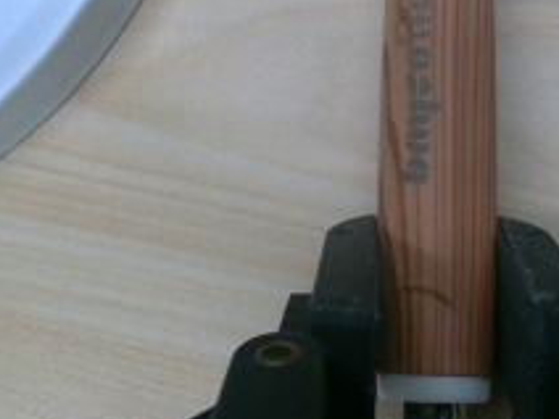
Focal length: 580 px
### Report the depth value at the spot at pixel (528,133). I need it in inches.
~4.3 inches

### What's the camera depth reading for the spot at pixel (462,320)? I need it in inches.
~2.9 inches

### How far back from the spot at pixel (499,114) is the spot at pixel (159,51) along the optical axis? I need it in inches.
~1.1 inches

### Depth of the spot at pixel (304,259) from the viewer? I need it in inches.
~4.7 inches

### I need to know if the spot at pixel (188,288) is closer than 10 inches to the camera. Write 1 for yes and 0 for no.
1

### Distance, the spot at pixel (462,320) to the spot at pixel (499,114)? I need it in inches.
~2.2 inches

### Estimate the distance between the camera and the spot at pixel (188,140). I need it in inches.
~5.3 inches

